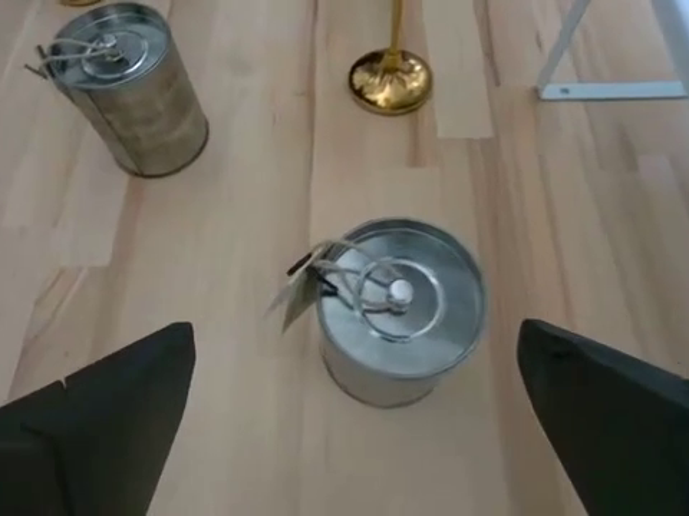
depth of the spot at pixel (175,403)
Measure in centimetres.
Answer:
9
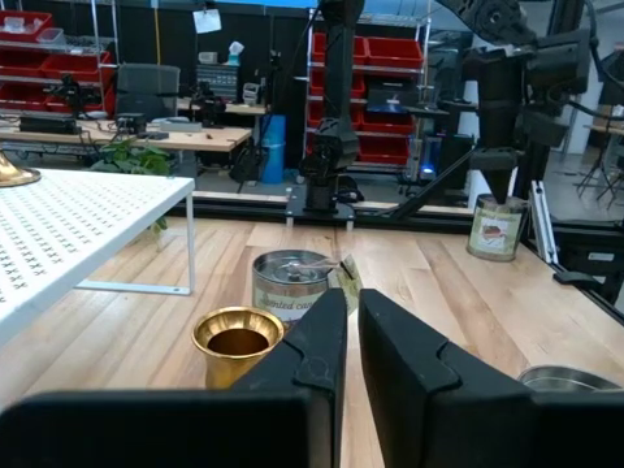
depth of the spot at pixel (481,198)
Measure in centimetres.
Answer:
66
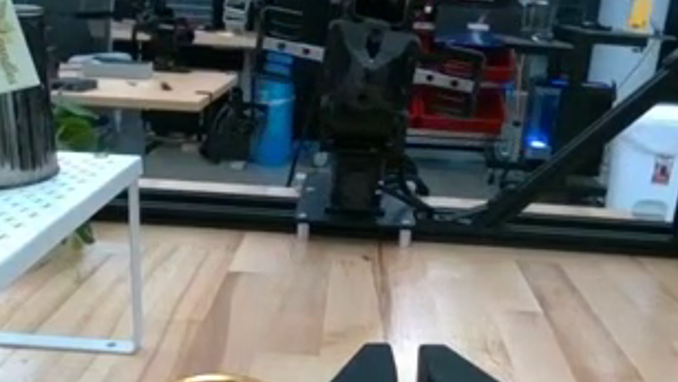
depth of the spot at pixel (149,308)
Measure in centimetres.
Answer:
56
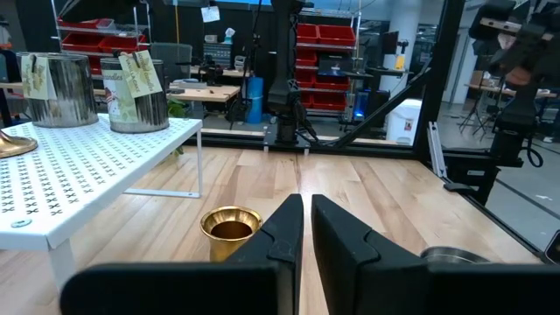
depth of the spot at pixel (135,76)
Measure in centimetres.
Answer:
34
